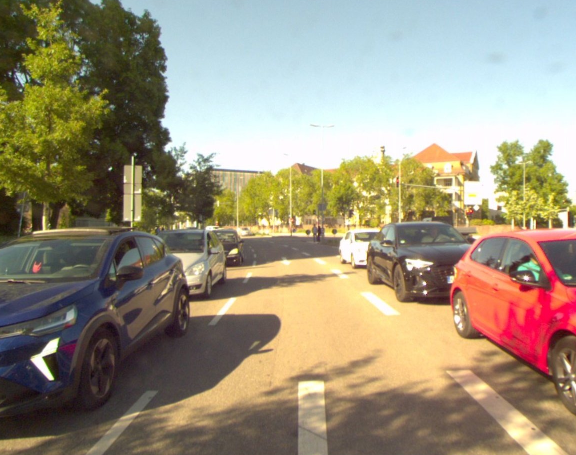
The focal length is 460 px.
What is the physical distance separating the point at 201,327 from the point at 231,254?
36.4ft

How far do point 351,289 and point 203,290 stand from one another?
396cm

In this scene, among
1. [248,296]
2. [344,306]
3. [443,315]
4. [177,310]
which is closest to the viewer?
[177,310]

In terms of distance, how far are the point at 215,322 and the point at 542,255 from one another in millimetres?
5576

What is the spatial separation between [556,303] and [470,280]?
1909mm

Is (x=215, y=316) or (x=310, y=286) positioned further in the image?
(x=310, y=286)

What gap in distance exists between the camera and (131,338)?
192 inches

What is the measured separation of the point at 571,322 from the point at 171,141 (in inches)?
1273

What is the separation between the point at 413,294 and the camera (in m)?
8.34

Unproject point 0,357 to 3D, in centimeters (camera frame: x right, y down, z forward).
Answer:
(-209, 95, 343)

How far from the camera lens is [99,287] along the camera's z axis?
529cm

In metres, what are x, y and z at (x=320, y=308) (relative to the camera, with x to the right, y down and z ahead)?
(0.68, 1.68, 9.33)

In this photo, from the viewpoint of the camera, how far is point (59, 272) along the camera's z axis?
5.73 m

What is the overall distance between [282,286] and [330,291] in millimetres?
1838

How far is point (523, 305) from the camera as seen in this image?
4.17m

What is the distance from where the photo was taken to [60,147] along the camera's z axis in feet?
31.1

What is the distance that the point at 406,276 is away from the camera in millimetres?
8691

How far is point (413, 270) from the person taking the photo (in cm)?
865

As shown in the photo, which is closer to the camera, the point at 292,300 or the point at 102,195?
the point at 292,300

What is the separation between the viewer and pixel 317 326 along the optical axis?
766cm

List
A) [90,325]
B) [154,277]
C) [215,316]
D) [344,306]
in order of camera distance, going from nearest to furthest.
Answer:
[90,325], [154,277], [215,316], [344,306]

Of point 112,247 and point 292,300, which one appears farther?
point 292,300

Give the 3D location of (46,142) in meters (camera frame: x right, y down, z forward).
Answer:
(-4.61, -1.62, 8.98)
